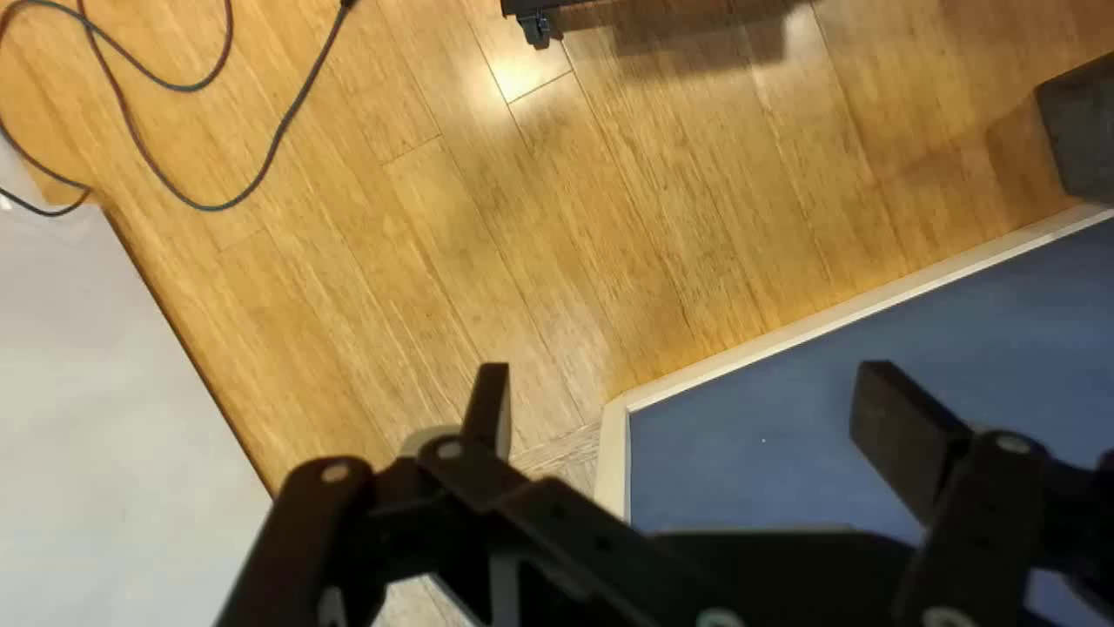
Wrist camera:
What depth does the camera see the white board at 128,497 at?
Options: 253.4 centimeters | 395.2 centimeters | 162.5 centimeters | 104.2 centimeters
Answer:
104.2 centimeters
